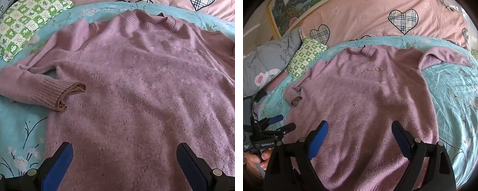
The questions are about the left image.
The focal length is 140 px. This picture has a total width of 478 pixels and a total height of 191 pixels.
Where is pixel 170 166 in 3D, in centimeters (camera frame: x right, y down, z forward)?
(6.0, 8.0, 13.4)

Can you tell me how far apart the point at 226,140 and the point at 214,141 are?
0.03m

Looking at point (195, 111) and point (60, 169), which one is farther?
point (195, 111)

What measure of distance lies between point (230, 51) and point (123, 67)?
1.220 feet

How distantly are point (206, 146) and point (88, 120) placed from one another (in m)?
0.17

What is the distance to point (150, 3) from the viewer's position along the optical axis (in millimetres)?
472

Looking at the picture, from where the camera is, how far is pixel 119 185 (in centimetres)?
12.3

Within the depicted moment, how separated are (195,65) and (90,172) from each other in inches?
10.93

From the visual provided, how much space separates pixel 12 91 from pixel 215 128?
1.122ft

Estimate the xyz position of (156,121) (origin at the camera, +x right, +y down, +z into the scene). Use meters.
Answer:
(0.052, 0.034, 0.177)

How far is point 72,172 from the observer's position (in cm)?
13.3

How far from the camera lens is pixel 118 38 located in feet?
1.10

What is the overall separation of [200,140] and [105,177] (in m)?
0.13

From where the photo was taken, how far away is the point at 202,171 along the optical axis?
63 mm

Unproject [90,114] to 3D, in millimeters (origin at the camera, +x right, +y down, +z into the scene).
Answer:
(-38, 27, 187)

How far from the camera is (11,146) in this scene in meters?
0.15

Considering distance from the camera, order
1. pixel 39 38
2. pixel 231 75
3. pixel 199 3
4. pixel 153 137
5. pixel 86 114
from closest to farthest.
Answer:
pixel 153 137 < pixel 86 114 < pixel 231 75 < pixel 39 38 < pixel 199 3

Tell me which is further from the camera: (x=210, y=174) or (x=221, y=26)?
(x=221, y=26)

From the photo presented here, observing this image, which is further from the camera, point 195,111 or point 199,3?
point 199,3

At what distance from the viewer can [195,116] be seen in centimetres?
18.1

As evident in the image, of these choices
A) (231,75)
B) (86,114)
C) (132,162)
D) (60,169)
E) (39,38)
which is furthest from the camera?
(39,38)

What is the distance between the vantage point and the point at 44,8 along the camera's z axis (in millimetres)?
403

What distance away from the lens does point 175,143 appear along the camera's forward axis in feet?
0.50
